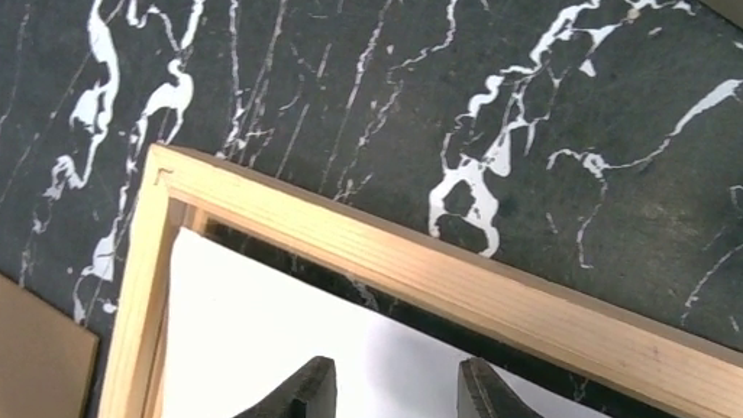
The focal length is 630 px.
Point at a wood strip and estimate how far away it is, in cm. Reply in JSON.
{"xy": [733, 394], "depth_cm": 14.6}
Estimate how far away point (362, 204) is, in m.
0.20
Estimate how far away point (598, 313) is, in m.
0.16
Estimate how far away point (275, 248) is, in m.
0.21
